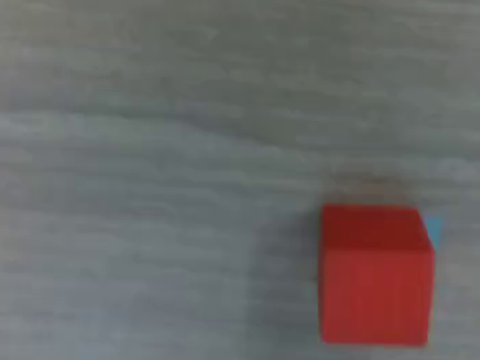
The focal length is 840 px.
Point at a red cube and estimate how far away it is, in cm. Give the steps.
Position in the image: (376, 248)
Edges: (374, 344), (378, 207)
Size in pixels = sqrt((378 - 374)**2 + (344 - 207)**2) = 137 px
True size ~ 3.5 cm
Depth = focal length * true size / size in pixels = 840 * 3.5 / 137 = 21.5 cm
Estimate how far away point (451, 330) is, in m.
0.230
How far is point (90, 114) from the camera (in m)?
0.213
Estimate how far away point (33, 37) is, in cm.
20.7
